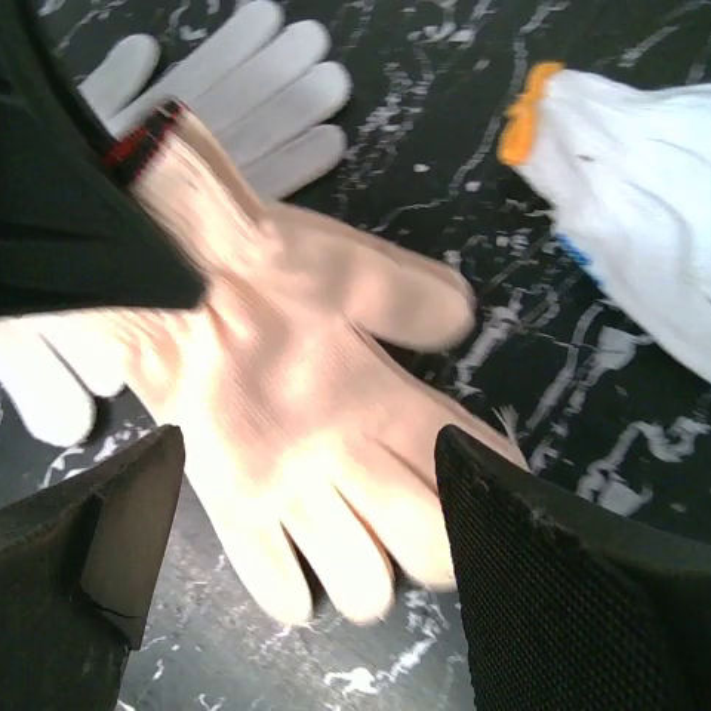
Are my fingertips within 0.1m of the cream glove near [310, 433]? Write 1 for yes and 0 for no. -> 1
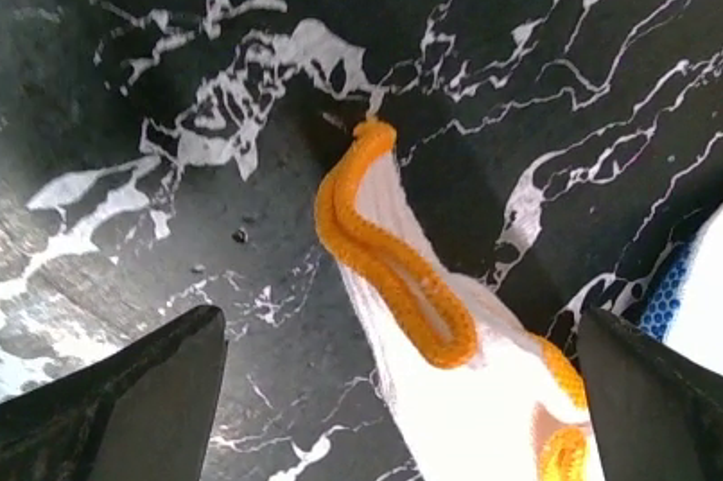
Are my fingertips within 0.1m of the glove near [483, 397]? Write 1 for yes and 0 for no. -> 1
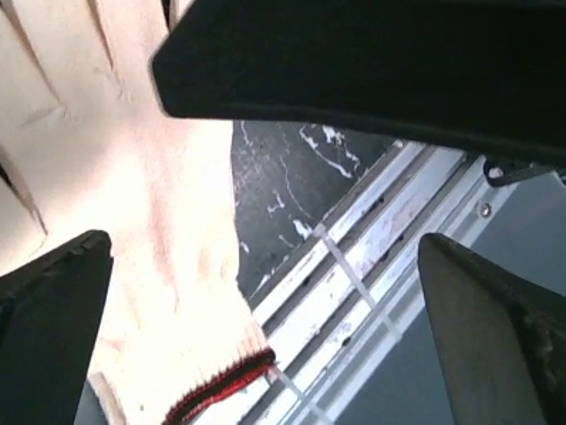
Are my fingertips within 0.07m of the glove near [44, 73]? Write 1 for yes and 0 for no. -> 0
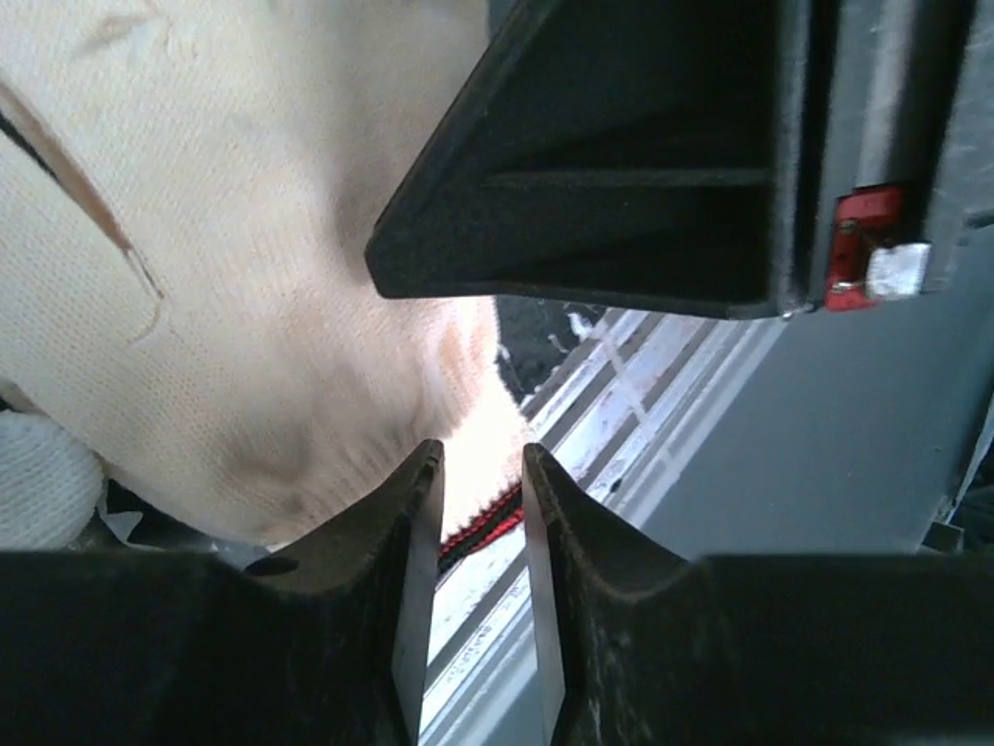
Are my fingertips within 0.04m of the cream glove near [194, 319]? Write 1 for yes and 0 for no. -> 0
